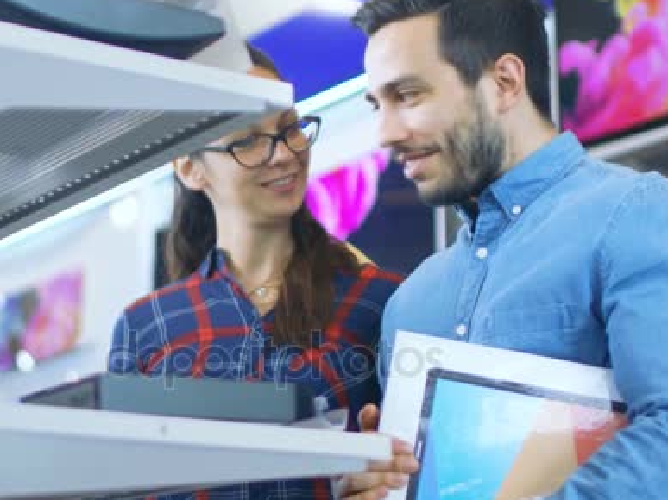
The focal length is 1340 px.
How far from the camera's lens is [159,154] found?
4.64ft

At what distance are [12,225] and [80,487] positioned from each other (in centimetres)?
72

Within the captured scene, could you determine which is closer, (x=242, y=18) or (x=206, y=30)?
(x=206, y=30)

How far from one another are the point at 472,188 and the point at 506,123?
0.39 feet

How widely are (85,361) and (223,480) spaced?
4.09 meters

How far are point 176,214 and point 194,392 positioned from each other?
1386 millimetres

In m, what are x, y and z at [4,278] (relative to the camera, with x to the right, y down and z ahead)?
(-1.49, 0.13, 6.01)

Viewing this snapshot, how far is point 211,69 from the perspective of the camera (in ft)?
3.73

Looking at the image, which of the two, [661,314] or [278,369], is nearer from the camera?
[661,314]

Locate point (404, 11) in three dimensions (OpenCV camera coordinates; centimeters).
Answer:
(10, -34, 189)

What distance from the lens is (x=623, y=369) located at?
1314 millimetres

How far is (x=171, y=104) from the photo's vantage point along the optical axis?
3.68 feet

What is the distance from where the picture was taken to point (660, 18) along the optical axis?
2.37 m

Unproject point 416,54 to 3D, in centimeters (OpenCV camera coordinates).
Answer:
(11, -27, 184)

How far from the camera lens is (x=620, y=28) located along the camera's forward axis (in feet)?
7.95

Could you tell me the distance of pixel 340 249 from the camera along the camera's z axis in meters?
2.13

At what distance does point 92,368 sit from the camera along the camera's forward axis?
4.92 meters

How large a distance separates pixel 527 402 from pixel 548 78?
719 mm

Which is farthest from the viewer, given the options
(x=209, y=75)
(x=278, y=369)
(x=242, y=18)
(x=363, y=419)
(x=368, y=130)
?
(x=242, y=18)

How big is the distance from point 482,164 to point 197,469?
2.72 feet

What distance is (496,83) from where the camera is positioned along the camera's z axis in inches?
71.7

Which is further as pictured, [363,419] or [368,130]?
[368,130]

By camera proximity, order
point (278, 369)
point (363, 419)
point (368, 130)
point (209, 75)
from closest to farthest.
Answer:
1. point (209, 75)
2. point (363, 419)
3. point (278, 369)
4. point (368, 130)
